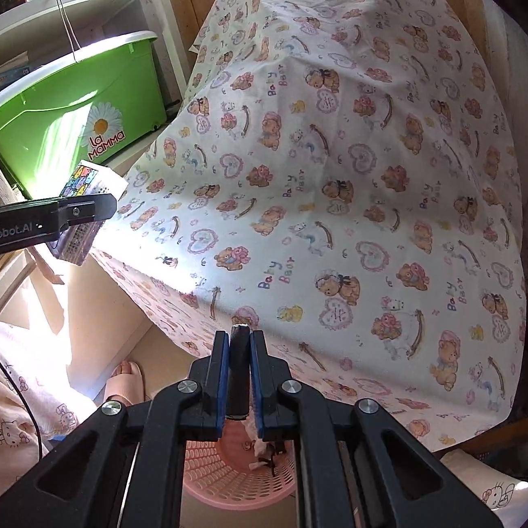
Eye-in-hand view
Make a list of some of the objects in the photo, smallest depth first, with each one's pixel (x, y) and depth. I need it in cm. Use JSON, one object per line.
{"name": "pink plastic basket", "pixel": [218, 474], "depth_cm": 35.7}
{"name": "pink slipper", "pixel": [125, 385], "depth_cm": 54.6}

